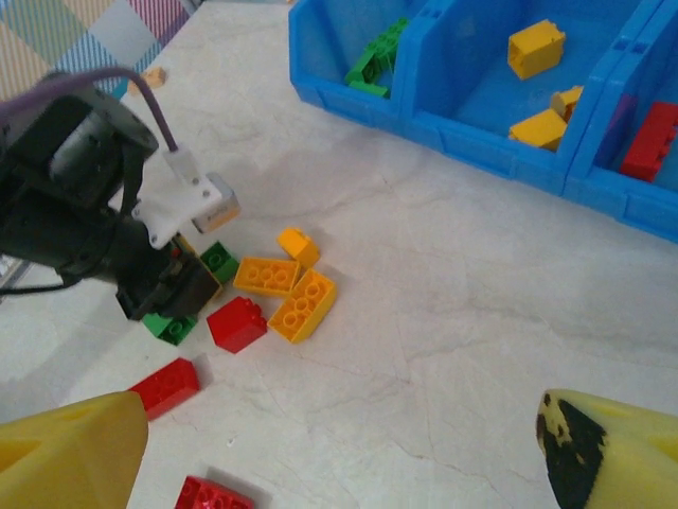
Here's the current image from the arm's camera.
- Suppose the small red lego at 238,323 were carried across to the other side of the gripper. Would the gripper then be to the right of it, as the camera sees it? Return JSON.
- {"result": "no"}
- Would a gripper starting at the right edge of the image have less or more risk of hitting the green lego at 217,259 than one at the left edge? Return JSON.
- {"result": "less"}
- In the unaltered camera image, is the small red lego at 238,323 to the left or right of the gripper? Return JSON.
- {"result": "left"}
